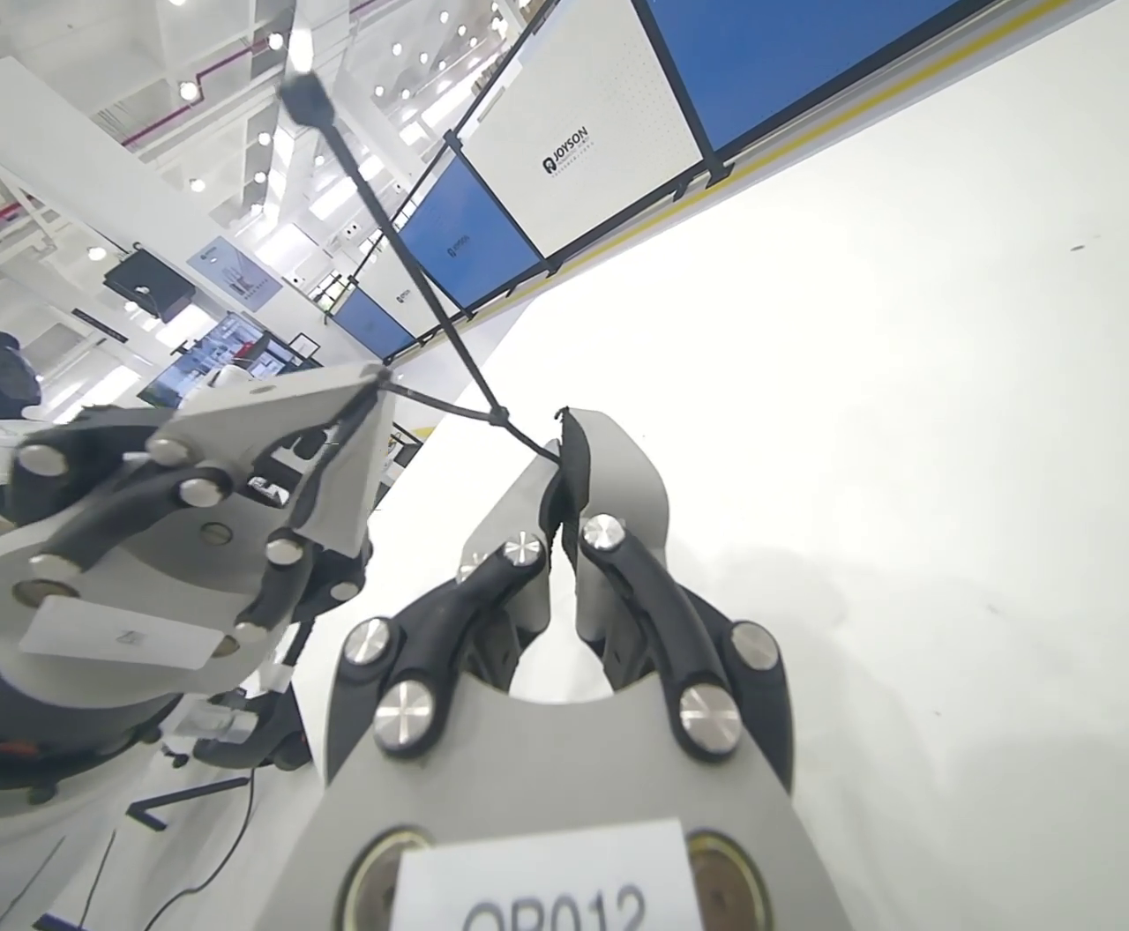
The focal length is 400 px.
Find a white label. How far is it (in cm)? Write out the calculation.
Location: (624, 877)
Opposite edges: (399, 875), (690, 875)
Span in pixels = 690 − 399 = 291 px
Actual span ≈ 3.2 cm
Distance = focal length × actual span / span in pixels = 400 × 3.2 / 291 = 4.4 cm
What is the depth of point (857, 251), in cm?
24.2
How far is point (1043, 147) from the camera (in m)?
0.199
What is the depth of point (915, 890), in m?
0.094
